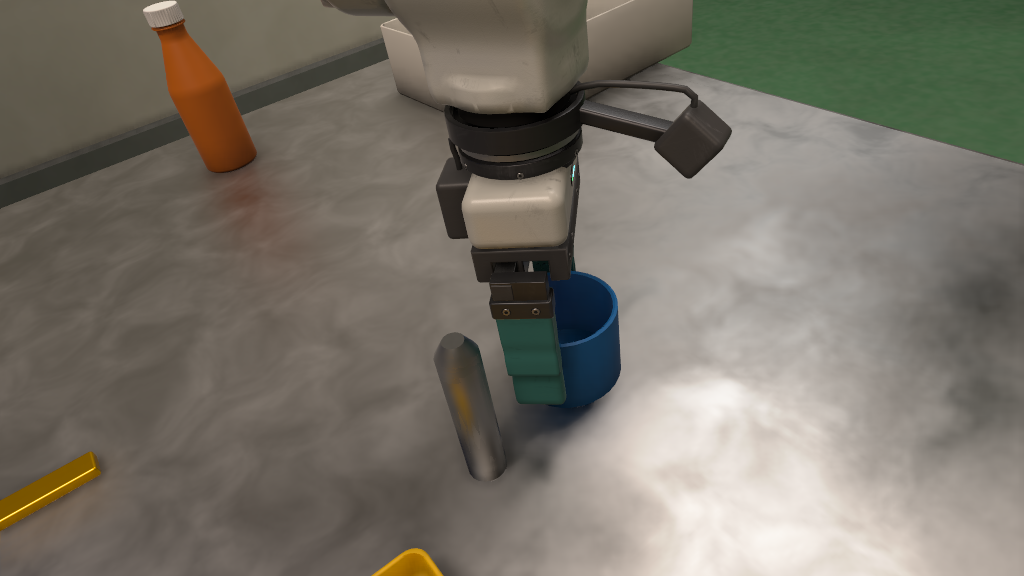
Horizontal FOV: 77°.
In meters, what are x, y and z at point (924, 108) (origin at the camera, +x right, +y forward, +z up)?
(1.489, 2.317, 0.648)

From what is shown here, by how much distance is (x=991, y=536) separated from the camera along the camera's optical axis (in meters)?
0.313

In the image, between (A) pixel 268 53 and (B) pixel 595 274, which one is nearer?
(B) pixel 595 274

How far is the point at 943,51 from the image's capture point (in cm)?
264.6

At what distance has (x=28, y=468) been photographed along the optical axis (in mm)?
438

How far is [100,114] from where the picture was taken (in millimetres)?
2690

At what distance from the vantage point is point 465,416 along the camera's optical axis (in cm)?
34.0

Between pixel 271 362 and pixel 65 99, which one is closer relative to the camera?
pixel 271 362

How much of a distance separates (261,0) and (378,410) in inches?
117.03

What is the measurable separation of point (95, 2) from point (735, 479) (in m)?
3.039

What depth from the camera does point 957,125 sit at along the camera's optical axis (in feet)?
7.214

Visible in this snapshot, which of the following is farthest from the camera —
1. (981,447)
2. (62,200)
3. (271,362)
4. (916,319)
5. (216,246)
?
(62,200)

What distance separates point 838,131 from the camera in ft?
2.045

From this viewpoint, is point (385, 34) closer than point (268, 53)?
Yes

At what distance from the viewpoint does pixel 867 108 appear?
2.376 metres

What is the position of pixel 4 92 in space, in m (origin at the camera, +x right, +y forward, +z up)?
(-1.952, 2.469, 0.752)

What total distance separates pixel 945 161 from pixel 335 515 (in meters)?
0.569

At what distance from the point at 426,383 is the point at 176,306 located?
10.36 inches

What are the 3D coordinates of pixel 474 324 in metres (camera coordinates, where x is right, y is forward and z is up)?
(-0.028, 0.485, -0.028)

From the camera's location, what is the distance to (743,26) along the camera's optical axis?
3171 millimetres

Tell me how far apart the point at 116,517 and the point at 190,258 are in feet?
0.934

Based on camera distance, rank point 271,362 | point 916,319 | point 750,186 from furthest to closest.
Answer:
point 750,186, point 271,362, point 916,319

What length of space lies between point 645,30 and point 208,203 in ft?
1.772
